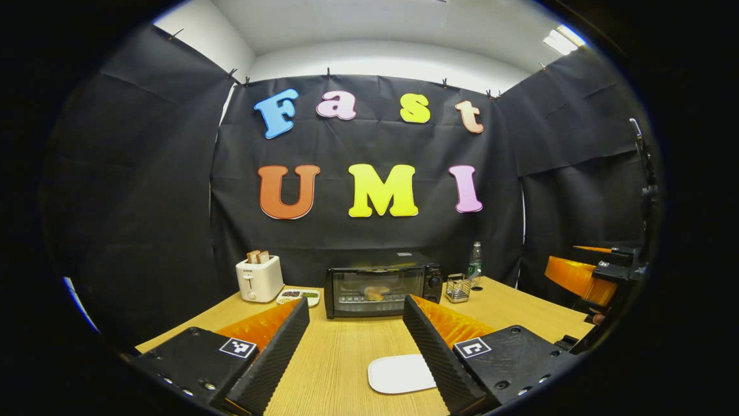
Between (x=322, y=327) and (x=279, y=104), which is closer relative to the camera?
(x=322, y=327)

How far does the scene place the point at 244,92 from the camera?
876 millimetres

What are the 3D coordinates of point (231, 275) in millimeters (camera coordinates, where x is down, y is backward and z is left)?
(367, -769, 657)

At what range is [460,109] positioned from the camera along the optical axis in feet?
3.470

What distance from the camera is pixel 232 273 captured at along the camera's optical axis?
77.3 centimetres

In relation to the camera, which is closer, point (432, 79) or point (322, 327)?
point (322, 327)

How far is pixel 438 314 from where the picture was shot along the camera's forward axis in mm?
106

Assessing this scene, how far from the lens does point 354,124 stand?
1.019m

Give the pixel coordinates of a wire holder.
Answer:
[457, 288]

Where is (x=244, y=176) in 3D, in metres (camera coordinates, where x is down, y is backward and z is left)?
(-0.174, -0.845, 0.598)

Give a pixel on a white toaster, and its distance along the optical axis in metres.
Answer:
(259, 278), 0.550 metres

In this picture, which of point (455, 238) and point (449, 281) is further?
point (455, 238)

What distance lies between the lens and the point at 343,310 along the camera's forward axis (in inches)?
19.93

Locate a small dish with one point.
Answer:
[298,294]

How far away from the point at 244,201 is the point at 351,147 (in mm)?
607

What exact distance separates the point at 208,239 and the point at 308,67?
4.415 feet

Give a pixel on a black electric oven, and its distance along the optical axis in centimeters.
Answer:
[383,291], 52.7 centimeters

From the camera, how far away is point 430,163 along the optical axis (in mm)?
1016

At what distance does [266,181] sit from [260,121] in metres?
0.417

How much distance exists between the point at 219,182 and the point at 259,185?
205mm

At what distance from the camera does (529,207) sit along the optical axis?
3.129 feet

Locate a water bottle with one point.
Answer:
[476,261]

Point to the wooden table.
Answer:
(336, 367)
